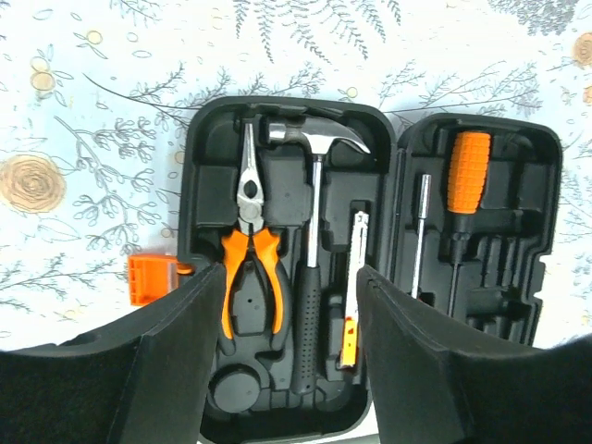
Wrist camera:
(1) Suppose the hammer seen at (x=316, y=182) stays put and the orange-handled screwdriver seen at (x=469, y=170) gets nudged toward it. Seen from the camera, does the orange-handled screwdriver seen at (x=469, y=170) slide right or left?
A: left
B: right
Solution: A: left
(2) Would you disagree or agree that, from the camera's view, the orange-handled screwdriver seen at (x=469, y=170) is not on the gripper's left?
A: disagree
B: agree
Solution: B: agree
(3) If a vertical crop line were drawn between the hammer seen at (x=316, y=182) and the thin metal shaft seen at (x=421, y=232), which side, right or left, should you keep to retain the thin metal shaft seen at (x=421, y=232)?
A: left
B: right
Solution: B: right
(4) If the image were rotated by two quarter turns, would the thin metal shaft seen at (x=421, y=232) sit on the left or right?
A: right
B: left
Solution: B: left
